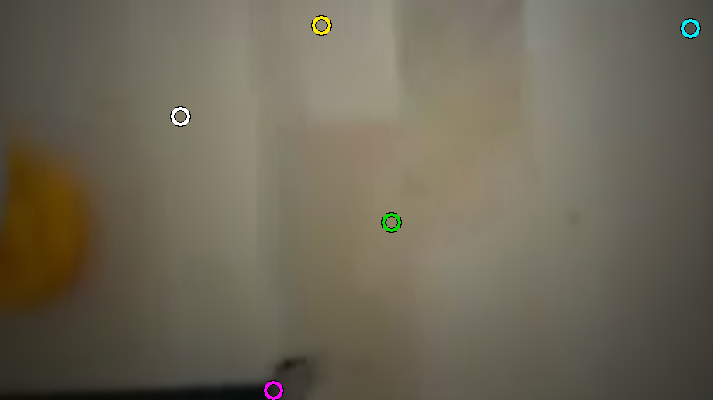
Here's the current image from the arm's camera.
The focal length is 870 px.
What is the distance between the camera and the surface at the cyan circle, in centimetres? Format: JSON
{"value_cm": 35.2}
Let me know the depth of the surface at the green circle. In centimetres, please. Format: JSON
{"value_cm": 34.0}
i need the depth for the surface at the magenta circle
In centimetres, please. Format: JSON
{"value_cm": 16.5}
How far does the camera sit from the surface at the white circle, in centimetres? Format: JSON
{"value_cm": 19.8}
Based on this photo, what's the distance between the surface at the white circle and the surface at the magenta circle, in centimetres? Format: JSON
{"value_cm": 6.9}
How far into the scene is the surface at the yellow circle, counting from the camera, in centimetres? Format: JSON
{"value_cm": 35.1}
